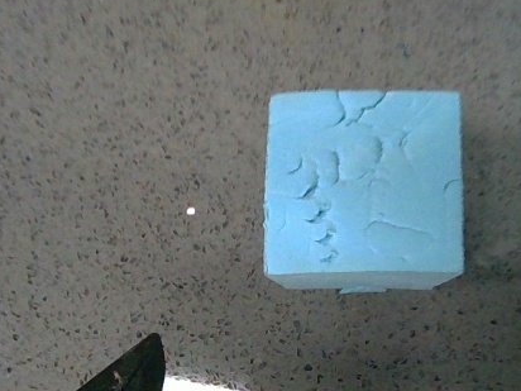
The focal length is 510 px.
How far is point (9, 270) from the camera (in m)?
0.212
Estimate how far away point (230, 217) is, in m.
0.210
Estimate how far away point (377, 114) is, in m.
0.153
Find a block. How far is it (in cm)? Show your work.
Position in the image: (366, 187)
Edges: (264, 191), (463, 191)
Apparent size = 463 − 264 = 199 px
Actual size ≈ 5.8 cm
Distance from the camera = focal length × actual size / apparent size = 510 × 5.8 / 199 = 14.9 cm
